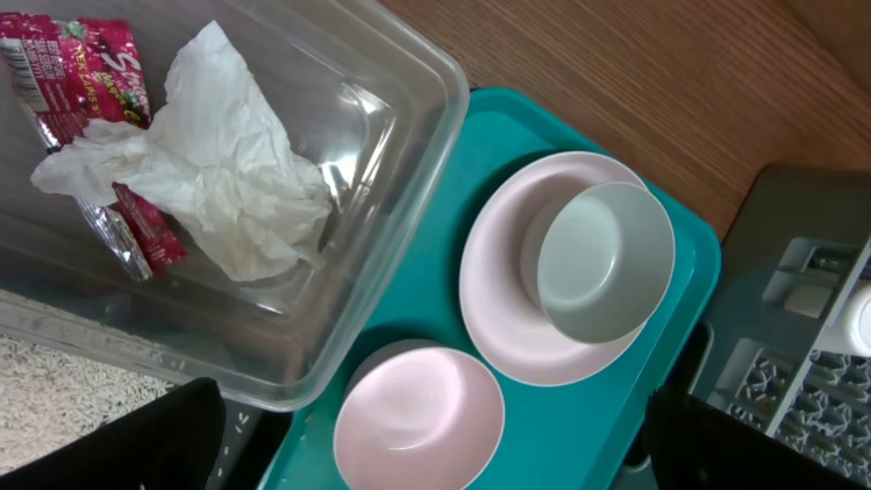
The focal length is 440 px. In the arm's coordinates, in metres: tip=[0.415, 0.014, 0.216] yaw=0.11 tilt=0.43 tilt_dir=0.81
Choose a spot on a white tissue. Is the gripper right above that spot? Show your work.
White tissue: pixel (212, 165)
Where the gripper would land: (327, 239)
Gap right in the image ≈ -0.063 m
Gap up in the image ≈ 0.049 m
Image right, in the arm's axes = (cos(yaw), sin(yaw)) = (cos(0.11), sin(0.11)) = (0.994, 0.110)
Image up, in the arm's axes = (-sin(yaw), cos(yaw)) = (-0.110, 0.994)
Move = gap right × image right + gap up × image up = -0.063 × (0.994, 0.110) + 0.049 × (-0.110, 0.994) = (-0.068, 0.042) m
New position = tip + move = (0.415, 0.014) + (-0.068, 0.042) = (0.347, 0.056) m
Length of the move = √((-0.068)² + 0.042²) = 0.080 m
Lined up (within 0.02 m)? 0.080 ≥ 0.02, so no
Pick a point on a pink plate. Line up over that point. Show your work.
Pink plate: pixel (521, 345)
Where the gripper would land: (327, 239)
Gap right in the image ≈ 0.150 m
Gap up in the image ≈ -0.093 m
Image right, in the arm's axes = (cos(yaw), sin(yaw)) = (cos(0.11), sin(0.11)) = (0.994, 0.110)
Image up, in the arm's axes = (-sin(yaw), cos(yaw)) = (-0.110, 0.994)
Move = gap right × image right + gap up × image up = 0.150 × (0.994, 0.110) + (-0.093) × (-0.110, 0.994) = (0.159, -0.076) m
New position = tip + move = (0.415, 0.014) + (0.159, -0.076) = (0.574, -0.062) m
Length of the move = √(0.159² + (-0.076)²) = 0.176 m
Lined up to begin with (within 0.02 m)? 0.176 ≥ 0.02, so no
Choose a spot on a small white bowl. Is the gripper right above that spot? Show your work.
Small white bowl: pixel (422, 415)
Where the gripper would land: (327, 239)
Gap right in the image ≈ 0.065 m
Gap up in the image ≈ -0.140 m
Image right, in the arm's axes = (cos(yaw), sin(yaw)) = (cos(0.11), sin(0.11)) = (0.994, 0.110)
Image up, in the arm's axes = (-sin(yaw), cos(yaw)) = (-0.110, 0.994)
Move = gap right × image right + gap up × image up = 0.065 × (0.994, 0.110) + (-0.140) × (-0.110, 0.994) = (0.080, -0.132) m
New position = tip + move = (0.415, 0.014) + (0.080, -0.132) = (0.495, -0.118) m
Length of the move = √(0.080² + (-0.132)²) = 0.154 m
Lined up (within 0.02 m)? 0.154 ≥ 0.02, so no
